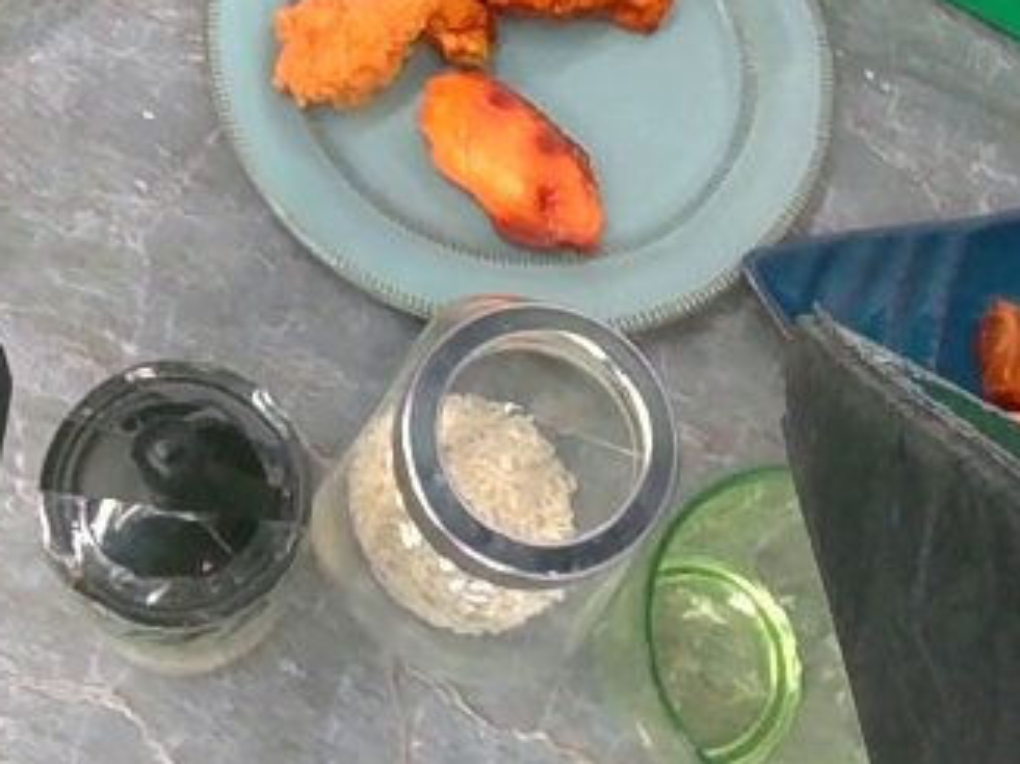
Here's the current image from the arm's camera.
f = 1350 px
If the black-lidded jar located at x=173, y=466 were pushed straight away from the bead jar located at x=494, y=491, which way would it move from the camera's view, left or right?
Left.
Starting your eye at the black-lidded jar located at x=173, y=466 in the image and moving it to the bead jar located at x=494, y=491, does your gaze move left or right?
Right.
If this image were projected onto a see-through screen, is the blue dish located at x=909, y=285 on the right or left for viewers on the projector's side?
Right.
